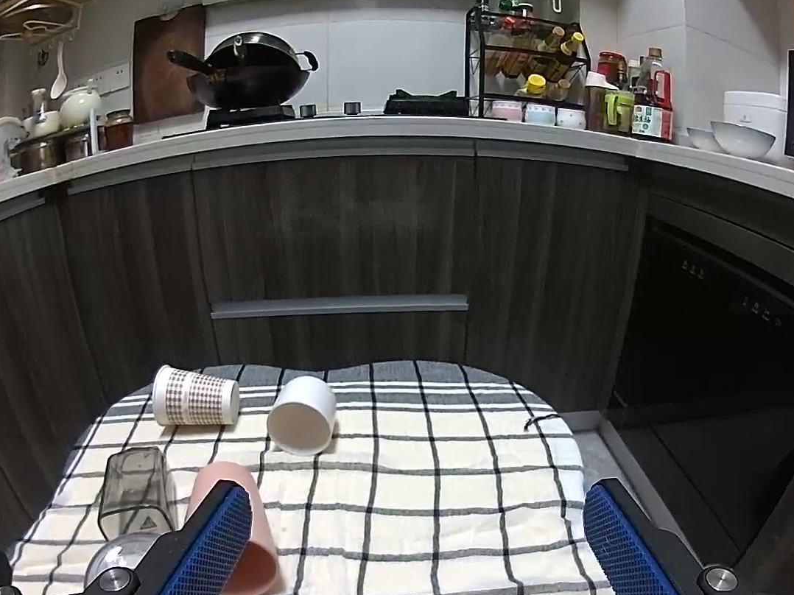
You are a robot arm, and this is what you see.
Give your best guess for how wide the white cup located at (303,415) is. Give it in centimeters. About 6.9 cm.
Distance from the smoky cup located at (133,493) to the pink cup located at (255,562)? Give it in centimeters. About 12.3 cm.
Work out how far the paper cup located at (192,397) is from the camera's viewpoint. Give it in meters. About 0.465 m.
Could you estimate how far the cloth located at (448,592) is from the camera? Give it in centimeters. About 31.9 cm.
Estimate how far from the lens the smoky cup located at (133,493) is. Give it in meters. About 0.319 m.
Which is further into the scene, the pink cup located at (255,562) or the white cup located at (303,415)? The white cup.
